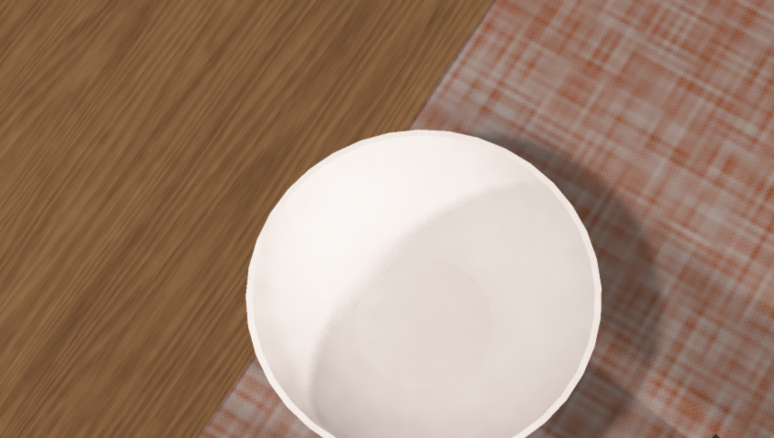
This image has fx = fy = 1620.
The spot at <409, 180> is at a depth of 787 mm.
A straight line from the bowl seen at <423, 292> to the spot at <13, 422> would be 807 mm long.
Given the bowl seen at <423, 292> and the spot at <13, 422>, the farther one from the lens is the spot at <13, 422>.
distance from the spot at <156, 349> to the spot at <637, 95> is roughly 791 mm
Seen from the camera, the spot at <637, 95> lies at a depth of 829 mm.
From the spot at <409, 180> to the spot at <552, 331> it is 101 mm.
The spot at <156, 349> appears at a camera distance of 1517 mm.
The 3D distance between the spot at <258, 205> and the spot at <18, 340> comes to 259 mm.
